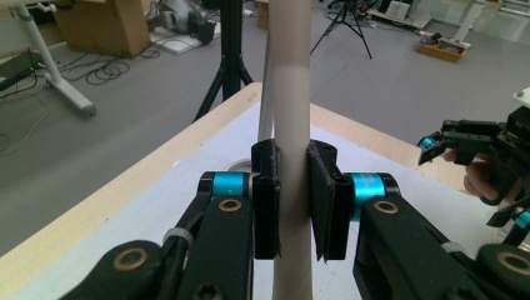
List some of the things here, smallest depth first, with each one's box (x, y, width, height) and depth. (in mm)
1. black tripod: [194, 0, 58, 121]; 1416 mm
2. brown cardboard box: [55, 0, 95, 58]; 1843 mm
3. brown cardboard box: [419, 39, 47, 23]; 2601 mm

